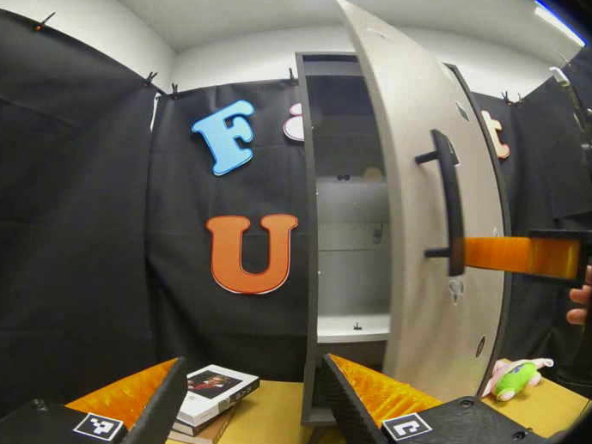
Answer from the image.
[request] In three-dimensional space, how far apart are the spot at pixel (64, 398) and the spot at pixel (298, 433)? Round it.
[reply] Around 71 centimetres
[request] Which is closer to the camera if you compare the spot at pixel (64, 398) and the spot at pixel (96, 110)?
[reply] The spot at pixel (64, 398)
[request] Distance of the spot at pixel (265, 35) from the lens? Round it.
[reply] Around 166 centimetres
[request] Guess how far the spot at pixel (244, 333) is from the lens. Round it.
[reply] Around 80 centimetres
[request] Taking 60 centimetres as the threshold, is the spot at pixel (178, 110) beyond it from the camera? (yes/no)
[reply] Yes
